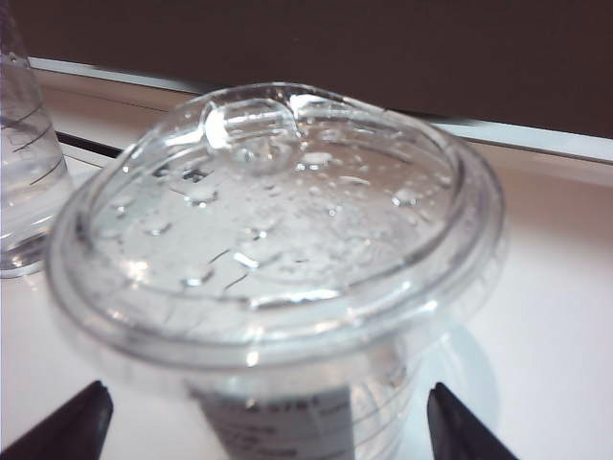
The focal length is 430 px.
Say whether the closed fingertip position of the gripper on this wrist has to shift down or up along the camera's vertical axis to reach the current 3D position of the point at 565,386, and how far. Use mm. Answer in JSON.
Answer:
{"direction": "down", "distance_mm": 24}

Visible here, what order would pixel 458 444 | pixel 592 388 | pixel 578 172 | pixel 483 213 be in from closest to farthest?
1. pixel 458 444
2. pixel 592 388
3. pixel 483 213
4. pixel 578 172

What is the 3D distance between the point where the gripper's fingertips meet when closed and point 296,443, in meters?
0.011

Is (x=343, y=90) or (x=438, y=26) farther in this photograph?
(x=343, y=90)

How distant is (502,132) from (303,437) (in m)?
0.317

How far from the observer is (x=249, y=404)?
8.4 centimetres

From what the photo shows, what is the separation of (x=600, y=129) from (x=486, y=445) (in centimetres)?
26.9

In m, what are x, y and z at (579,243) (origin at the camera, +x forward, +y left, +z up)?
(0.234, -0.143, -0.008)

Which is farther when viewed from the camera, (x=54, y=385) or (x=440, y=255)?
(x=440, y=255)

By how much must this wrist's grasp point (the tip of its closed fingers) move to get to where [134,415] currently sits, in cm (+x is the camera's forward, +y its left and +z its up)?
(7.9, 6.2, -3.7)

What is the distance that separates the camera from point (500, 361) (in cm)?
18.0

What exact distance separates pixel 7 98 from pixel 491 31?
0.276 metres

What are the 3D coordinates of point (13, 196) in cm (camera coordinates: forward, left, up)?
(22.9, 15.6, 1.7)

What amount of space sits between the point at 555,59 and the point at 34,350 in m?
0.327

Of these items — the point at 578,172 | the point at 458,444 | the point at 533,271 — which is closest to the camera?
the point at 458,444

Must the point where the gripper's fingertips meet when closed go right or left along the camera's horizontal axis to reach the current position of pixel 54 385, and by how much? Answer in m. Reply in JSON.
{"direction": "left", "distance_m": 0.102}

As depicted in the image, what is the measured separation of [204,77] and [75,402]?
1.346 feet

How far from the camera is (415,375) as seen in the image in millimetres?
178

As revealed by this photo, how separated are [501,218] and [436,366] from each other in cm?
11.5

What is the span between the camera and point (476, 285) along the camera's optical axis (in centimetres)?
21.6

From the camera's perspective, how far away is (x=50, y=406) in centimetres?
18.1

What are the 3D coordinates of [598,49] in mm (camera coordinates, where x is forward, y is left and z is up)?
(252, -165, 104)

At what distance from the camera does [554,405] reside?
0.533ft

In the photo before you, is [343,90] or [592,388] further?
[343,90]

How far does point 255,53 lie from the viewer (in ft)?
1.276

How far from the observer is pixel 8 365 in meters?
0.200

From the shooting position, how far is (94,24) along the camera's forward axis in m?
0.486
